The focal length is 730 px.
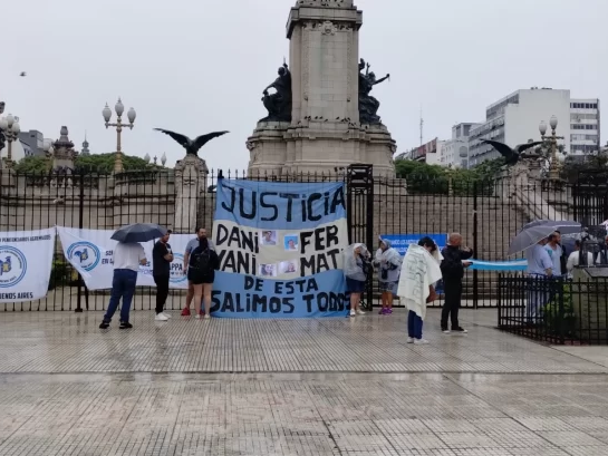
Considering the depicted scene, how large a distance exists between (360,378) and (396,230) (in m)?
17.4

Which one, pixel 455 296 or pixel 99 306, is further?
pixel 99 306

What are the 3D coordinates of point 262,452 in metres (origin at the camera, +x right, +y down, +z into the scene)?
(-0.31, 1.70, 5.58)

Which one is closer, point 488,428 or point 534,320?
point 488,428

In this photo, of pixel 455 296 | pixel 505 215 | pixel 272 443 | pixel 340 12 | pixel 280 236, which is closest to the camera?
pixel 272 443

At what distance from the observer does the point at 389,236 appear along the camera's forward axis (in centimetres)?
1832

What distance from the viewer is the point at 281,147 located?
33067 millimetres

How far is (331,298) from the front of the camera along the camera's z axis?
15264 millimetres

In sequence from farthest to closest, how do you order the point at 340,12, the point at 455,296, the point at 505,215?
the point at 340,12
the point at 505,215
the point at 455,296

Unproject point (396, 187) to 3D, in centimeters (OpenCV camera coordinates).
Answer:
(400, -173, 3164)

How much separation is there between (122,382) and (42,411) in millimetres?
1460

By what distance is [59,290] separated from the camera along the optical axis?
889 inches

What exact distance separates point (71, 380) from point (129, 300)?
4787mm

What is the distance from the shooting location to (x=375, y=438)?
19.4 feet

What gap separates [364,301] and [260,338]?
19.7ft

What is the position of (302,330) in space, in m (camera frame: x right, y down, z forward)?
(-0.02, 1.81, 12.95)

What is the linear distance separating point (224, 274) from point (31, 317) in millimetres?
4001

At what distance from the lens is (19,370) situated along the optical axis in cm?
894

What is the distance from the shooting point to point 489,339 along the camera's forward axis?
38.9 ft

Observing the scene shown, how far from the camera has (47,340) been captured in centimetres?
1150

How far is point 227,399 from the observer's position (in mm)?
7374

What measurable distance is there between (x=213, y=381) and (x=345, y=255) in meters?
7.16

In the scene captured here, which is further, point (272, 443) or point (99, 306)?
point (99, 306)
